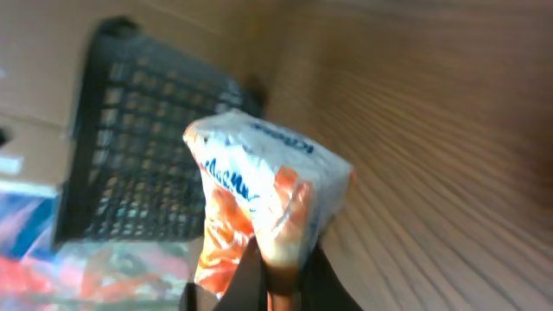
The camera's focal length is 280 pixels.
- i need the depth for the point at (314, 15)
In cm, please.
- Approximately 41.8 cm.
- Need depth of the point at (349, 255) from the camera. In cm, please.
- About 22.8 cm from the camera.
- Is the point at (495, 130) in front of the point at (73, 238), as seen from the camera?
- yes
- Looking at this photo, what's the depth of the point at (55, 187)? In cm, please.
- Around 83.7 cm.
